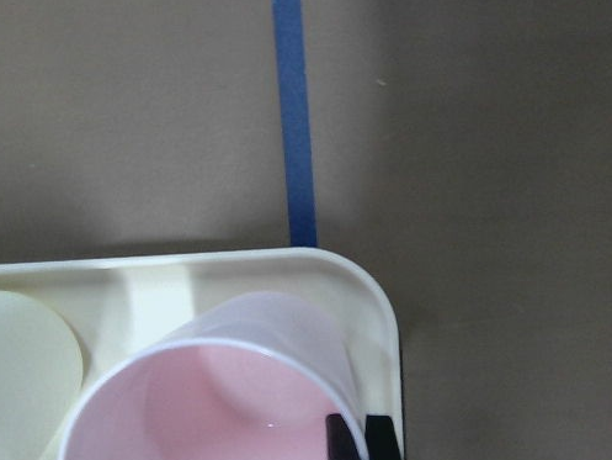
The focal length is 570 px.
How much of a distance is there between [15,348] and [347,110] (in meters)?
0.135

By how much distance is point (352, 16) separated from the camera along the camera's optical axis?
0.198 m

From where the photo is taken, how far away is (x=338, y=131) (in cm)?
20.5

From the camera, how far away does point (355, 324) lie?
0.214 meters

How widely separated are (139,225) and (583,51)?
170 mm

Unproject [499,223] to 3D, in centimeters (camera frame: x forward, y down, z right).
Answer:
(20.8, -0.2, 7.1)

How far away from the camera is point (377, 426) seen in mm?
148

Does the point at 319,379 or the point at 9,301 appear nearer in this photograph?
the point at 319,379

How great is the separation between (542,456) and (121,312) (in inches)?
6.89

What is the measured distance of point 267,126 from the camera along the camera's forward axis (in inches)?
8.12

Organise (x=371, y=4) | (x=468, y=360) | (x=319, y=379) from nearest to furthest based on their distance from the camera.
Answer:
(x=319, y=379)
(x=371, y=4)
(x=468, y=360)

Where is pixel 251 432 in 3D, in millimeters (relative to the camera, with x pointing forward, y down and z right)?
(213, 76, -20)

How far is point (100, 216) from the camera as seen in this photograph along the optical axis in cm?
21.5

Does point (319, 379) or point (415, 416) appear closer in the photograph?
point (319, 379)

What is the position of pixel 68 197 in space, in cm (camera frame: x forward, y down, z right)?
(21.5, -1.2, -8.8)

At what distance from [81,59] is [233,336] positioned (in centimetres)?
12.2

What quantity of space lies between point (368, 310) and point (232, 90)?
0.094 m

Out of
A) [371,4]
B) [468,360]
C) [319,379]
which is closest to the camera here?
[319,379]

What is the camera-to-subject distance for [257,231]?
213mm

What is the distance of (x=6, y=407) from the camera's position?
0.538 ft

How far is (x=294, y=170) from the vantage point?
0.208 meters

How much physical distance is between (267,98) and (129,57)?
0.165ft

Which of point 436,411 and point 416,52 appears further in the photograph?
point 436,411
